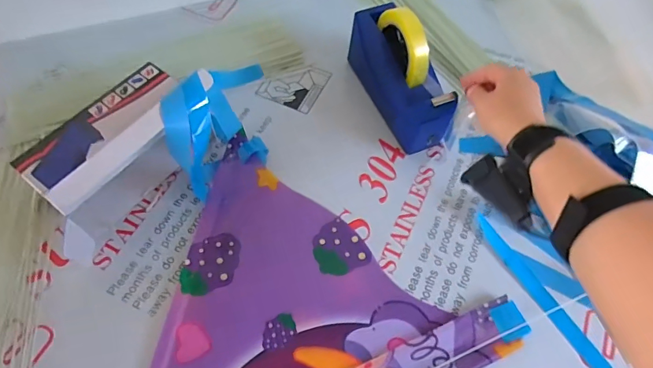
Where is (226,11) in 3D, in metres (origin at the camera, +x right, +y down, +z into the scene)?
(-0.181, -0.312, 0.765)

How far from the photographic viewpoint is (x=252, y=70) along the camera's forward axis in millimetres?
674

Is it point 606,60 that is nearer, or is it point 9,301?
point 9,301

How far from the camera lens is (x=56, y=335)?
476 millimetres

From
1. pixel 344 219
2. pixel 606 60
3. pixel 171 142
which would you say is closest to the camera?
pixel 171 142

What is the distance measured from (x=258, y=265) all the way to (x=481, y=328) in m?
0.270

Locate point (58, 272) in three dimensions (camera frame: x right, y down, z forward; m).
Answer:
(-0.326, 0.108, 0.513)

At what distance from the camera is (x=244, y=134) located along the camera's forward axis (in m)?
0.601

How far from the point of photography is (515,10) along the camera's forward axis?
2.476ft

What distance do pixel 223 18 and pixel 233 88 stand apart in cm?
18.9

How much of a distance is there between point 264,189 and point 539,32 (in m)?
0.548

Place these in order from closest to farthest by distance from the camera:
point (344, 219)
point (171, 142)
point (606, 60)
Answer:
point (171, 142) → point (344, 219) → point (606, 60)

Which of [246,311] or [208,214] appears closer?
[246,311]

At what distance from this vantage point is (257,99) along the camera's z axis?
0.651 metres

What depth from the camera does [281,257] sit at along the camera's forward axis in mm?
521

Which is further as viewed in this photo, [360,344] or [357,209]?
[357,209]

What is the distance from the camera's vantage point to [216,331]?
474mm

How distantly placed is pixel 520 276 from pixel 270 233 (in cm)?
31.3

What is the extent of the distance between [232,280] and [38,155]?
0.276 m

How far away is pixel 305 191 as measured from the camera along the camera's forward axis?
56.9 cm

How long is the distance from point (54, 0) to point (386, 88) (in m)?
1.408

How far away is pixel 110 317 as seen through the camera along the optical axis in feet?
1.580

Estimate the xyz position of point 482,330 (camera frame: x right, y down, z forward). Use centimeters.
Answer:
(17.7, 16.7, 48.0)
